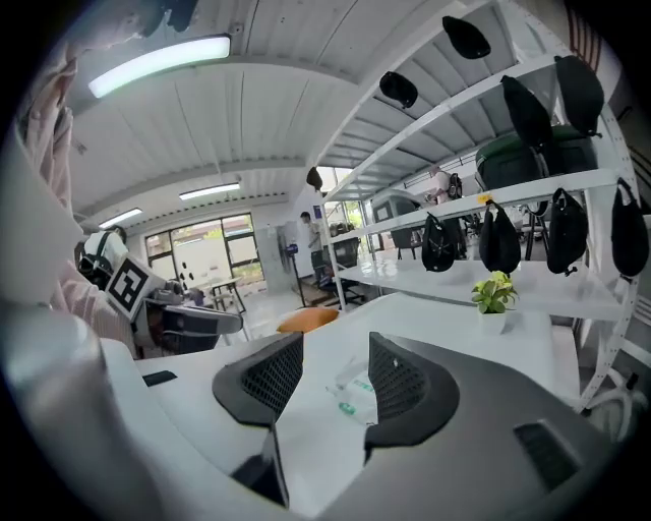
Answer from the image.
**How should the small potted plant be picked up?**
Gently, by its pot.

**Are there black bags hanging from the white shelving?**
Yes, several black bags are hanging from the white shelving.

**Is the pack seen at (352, 392) nearer to the camera than the spot at pixel (343, 245), or the other way round?**
pack seen at (352, 392)

**What is the distance between the camera and the spot at pixel (326, 299), in centimeters?**
262.0

**Depth-wise, which is further back, the spot at pixel (319, 358) or the spot at pixel (440, 232)?**
spot at pixel (440, 232)

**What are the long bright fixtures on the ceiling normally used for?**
They are used to light up the room.

